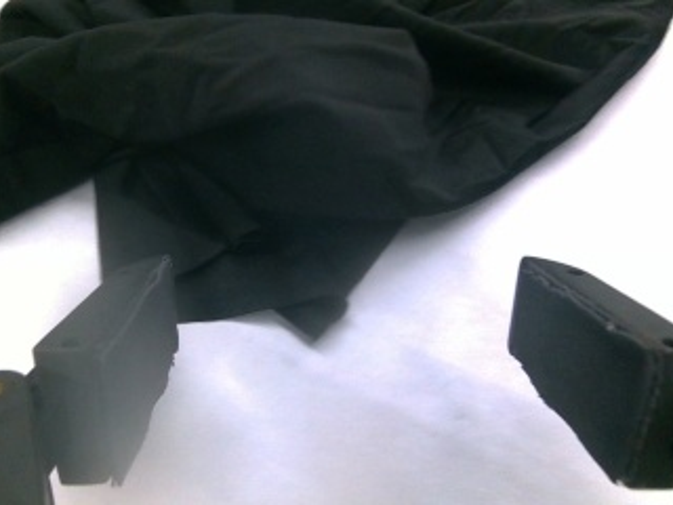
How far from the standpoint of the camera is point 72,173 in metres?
0.161

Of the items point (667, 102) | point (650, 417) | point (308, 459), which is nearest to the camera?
point (650, 417)

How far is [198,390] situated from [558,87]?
0.185 metres

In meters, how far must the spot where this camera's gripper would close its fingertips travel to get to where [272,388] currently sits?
0.040

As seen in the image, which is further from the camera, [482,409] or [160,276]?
[482,409]

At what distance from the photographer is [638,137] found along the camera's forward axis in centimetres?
19.6

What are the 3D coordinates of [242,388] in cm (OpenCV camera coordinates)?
(-2.7, 3.9, 12.9)

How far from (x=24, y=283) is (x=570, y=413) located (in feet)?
0.476

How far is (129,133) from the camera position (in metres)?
0.139

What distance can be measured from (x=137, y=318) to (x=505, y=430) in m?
0.103

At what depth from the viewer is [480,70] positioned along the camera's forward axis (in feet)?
0.650

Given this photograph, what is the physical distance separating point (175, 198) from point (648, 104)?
0.204 metres

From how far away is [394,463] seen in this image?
12.1 centimetres

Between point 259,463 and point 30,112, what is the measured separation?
0.459 ft

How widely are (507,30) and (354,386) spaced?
17.7 centimetres

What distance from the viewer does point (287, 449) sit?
0.396ft

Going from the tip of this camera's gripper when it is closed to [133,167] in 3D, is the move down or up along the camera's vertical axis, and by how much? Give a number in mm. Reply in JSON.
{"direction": "up", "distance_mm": 38}

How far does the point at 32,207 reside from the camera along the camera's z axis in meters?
0.156

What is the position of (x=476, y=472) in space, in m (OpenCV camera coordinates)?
(0.036, 0.057, 0.122)

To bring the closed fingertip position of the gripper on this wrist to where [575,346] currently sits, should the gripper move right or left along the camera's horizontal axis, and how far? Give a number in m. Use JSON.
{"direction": "right", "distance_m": 0.040}

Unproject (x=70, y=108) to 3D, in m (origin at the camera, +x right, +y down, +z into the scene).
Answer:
(-0.086, -0.046, 0.140)

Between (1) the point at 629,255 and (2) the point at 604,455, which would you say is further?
(1) the point at 629,255

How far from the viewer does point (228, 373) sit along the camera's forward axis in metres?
0.123

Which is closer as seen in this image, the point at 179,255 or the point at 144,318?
the point at 144,318

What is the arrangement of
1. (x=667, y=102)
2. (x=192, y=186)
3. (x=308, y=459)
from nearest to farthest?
1. (x=308, y=459)
2. (x=192, y=186)
3. (x=667, y=102)

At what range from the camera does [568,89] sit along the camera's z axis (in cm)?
19.9

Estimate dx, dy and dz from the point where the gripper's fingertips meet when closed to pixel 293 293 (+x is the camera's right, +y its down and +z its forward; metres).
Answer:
(-0.013, 0.005, 0.018)
